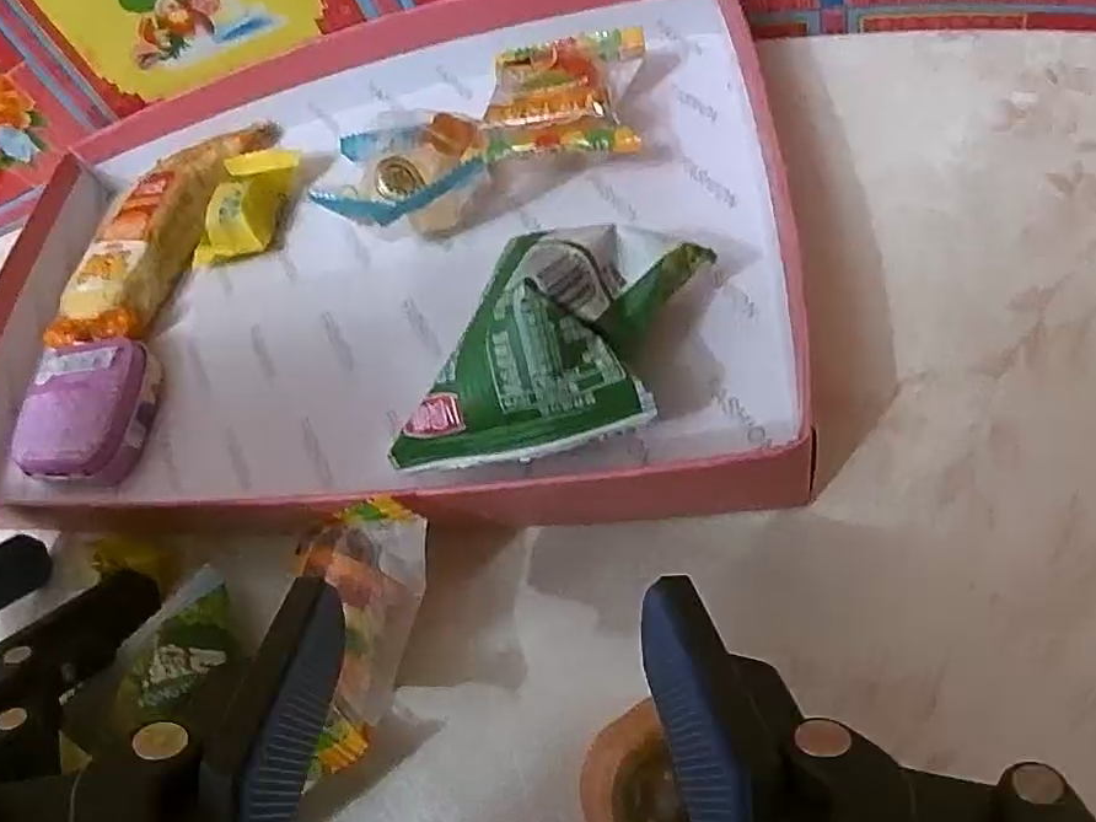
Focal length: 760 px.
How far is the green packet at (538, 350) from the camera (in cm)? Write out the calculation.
True size ≈ 4.1 cm
Edge pixels: (474, 313), (653, 416)
Size in the image = sqrt((653 - 474)^2 + (416 - 313)^2) = 207 px
Distance from the camera = focal length * true size / size in the image = 760 * 4.1 / 207 = 15.1 cm
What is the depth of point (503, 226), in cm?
20.8
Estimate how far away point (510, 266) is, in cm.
15.9
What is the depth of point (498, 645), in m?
0.153
